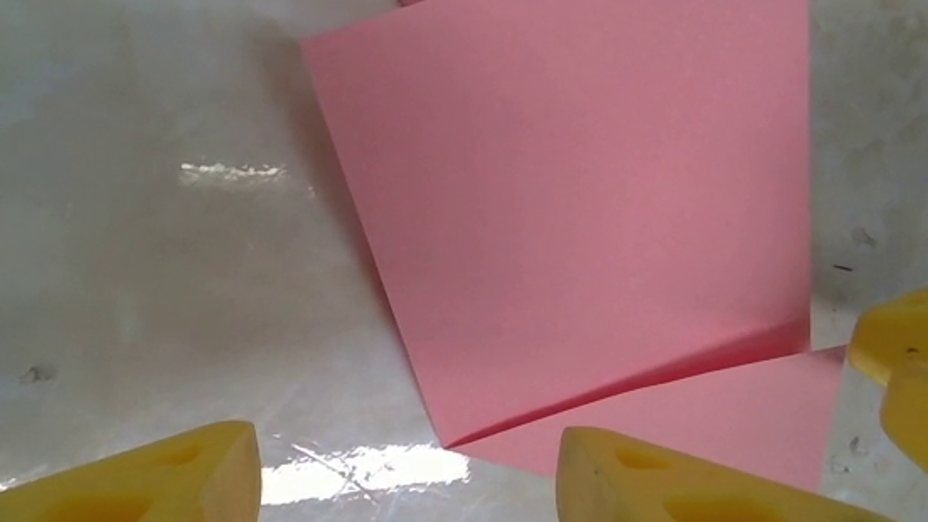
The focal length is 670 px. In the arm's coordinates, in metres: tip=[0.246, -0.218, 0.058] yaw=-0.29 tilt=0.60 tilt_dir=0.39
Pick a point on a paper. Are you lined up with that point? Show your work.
Paper: at (586, 194)
Going straight down, the gripper lands at: (299, 360)
Gap right in the picture ≈ 0.055 m
Gap up in the picture ≈ 0.034 m
Picture right, in the arm's axes = (cos(yaw), sin(yaw)) = (cos(-0.29), sin(-0.29)) = (0.958, -0.286)
Picture up, in the arm's axes = (-sin(yaw), cos(yaw)) = (0.286, 0.958)
Move = gap right * picture right + gap up * picture up = 0.055 * (0.958, -0.286) + 0.034 * (0.286, 0.958) = (0.062, 0.017) m
Target = tip + move = (0.246, -0.218) + (0.062, 0.017) = (0.308, -0.201) m
Distance to move = sqrt(0.062^2 + 0.017^2) = 0.064 m
Lined up (within 0.02 m)? 0.064 >= 0.02, so no
